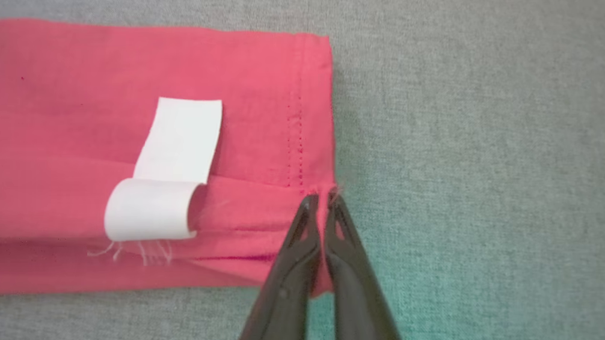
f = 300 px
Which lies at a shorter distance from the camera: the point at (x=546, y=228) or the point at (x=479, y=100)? point at (x=546, y=228)
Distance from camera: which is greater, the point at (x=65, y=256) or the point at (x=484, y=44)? point at (x=484, y=44)
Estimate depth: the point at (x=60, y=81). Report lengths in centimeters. 15.2
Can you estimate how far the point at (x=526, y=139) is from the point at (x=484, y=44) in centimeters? 6.5
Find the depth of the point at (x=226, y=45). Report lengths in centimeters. 16.2
